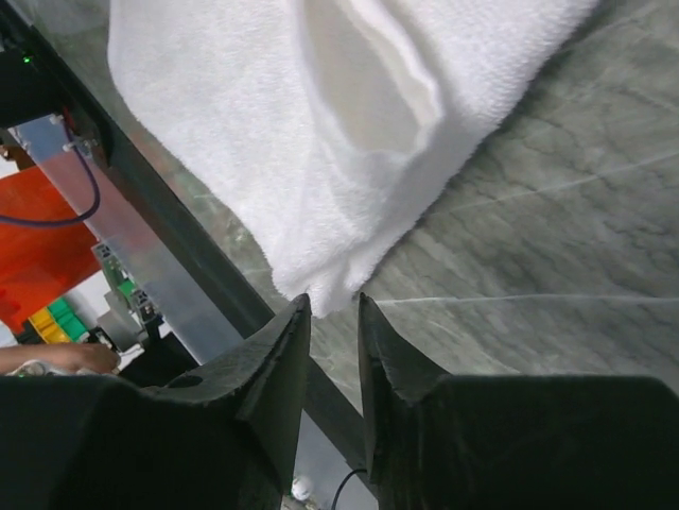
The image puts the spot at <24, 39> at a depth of 15.5 inches.
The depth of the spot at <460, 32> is 4.3 inches.
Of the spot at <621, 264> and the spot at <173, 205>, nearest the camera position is the spot at <621, 264>.
